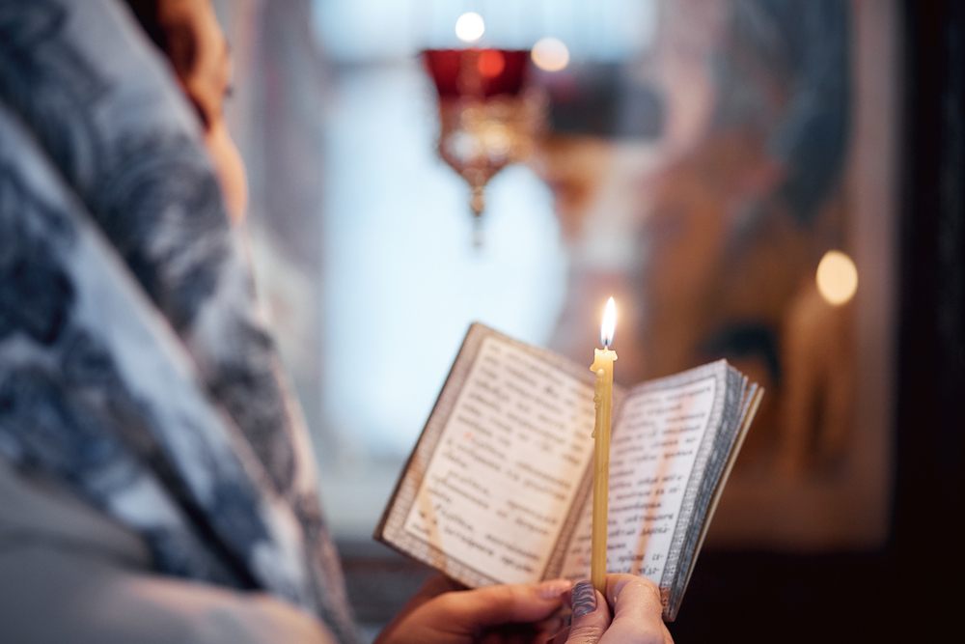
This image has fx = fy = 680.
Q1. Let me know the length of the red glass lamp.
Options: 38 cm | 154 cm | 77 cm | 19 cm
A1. 19 cm

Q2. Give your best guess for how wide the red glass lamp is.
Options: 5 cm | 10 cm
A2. 10 cm

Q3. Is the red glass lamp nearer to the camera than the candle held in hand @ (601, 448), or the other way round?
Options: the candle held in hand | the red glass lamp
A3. the candle held in hand

